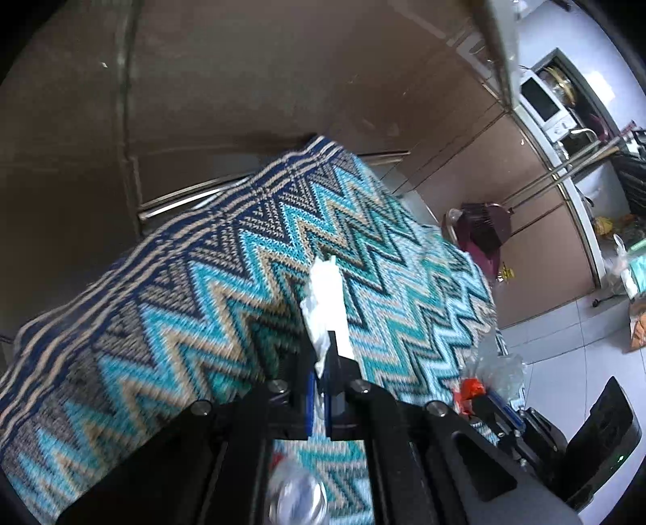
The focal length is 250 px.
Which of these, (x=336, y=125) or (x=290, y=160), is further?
(x=336, y=125)

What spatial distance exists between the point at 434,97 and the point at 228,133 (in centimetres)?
34.7

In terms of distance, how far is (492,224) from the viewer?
713mm

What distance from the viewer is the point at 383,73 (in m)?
0.204

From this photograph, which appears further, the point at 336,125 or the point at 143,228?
the point at 336,125

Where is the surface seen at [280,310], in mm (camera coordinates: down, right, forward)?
(27, -28, 174)

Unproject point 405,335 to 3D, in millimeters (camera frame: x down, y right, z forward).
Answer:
(60, 80, 219)

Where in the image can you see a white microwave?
[543,101]

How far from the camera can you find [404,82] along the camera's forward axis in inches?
9.31

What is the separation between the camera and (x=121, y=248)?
20.8cm

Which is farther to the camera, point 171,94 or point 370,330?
point 370,330

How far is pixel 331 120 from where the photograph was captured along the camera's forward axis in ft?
0.837

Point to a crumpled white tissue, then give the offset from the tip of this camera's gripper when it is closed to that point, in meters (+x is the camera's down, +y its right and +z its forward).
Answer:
(325, 299), offset (-0.020, 0.003, 0.001)

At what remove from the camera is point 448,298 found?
10.39 inches

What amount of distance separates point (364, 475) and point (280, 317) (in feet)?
0.479

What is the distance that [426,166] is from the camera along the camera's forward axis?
79.4cm

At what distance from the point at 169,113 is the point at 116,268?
0.369 ft

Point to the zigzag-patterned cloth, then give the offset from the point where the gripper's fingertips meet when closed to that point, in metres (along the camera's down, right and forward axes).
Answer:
(182, 283), offset (-0.028, -0.089, 0.014)

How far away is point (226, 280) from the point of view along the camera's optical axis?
16.2 centimetres

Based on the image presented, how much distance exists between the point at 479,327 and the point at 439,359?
9.8 centimetres
